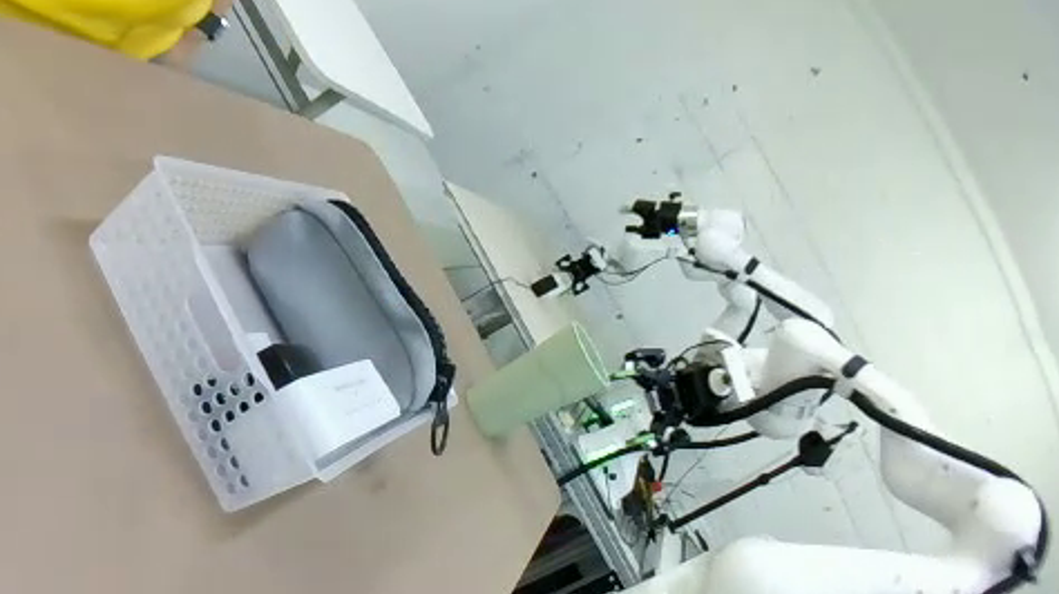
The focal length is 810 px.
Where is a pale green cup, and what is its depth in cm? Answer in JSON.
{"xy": [561, 371], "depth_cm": 94.1}
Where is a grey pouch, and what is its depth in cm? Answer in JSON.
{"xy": [329, 282], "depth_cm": 62.3}
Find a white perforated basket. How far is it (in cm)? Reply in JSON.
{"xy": [170, 244], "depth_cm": 44.3}
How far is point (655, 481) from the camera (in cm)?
258.7
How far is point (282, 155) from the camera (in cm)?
82.8
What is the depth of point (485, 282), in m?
2.166
